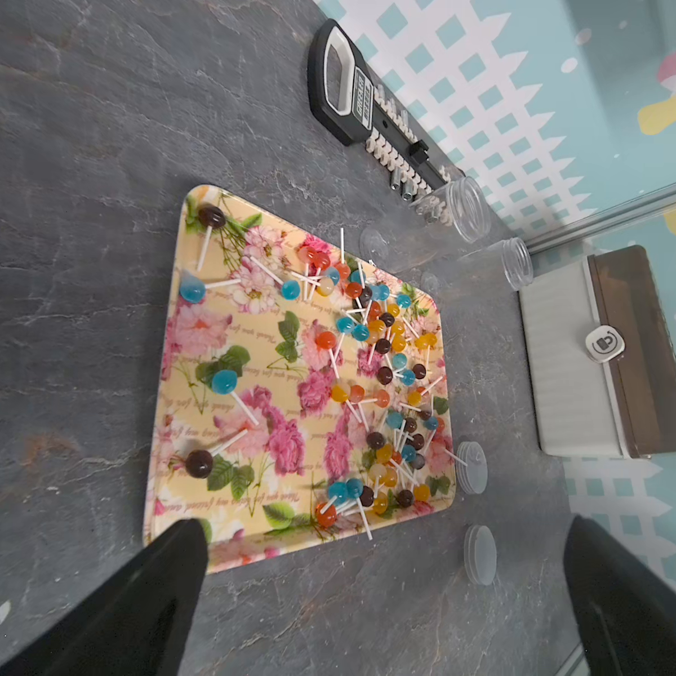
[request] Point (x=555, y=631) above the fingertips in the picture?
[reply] no
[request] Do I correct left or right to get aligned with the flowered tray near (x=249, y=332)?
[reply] left
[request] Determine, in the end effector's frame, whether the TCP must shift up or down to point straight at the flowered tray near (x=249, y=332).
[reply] down
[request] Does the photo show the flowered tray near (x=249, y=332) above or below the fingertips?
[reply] above
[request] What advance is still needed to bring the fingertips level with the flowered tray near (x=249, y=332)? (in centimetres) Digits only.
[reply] 16
